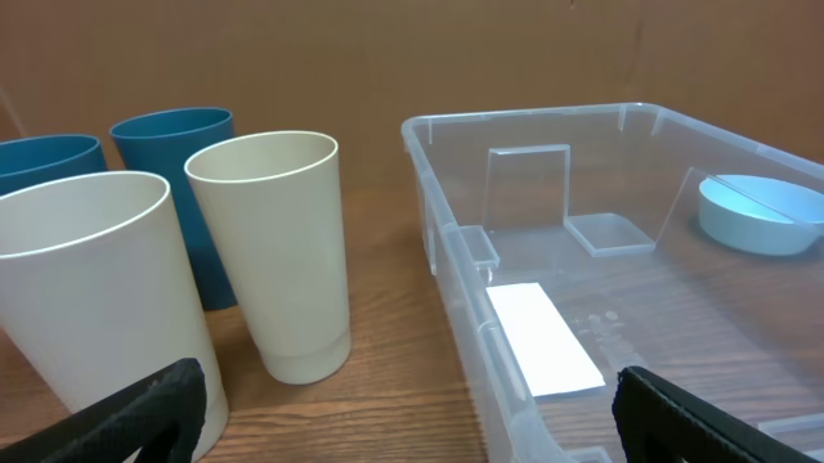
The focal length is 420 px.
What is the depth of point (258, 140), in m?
0.29
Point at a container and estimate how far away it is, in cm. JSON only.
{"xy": [559, 192], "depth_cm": 46.7}
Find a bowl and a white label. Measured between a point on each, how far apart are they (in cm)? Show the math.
Bowl: at (753, 226), depth ≈ 35.0 cm
White label: at (559, 368), depth ≈ 30.3 cm
Difference in the image plane ≈ 20.9 cm
Depth difference = 35.0 - 30.3 = 4.7 cm
Total distance = sqrt(difference in the image plane^2 + depth difference^2) = sqrt(20.9^2 + 4.7^2) = 21.4 cm
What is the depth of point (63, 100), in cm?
52.0
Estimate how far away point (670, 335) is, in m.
0.34
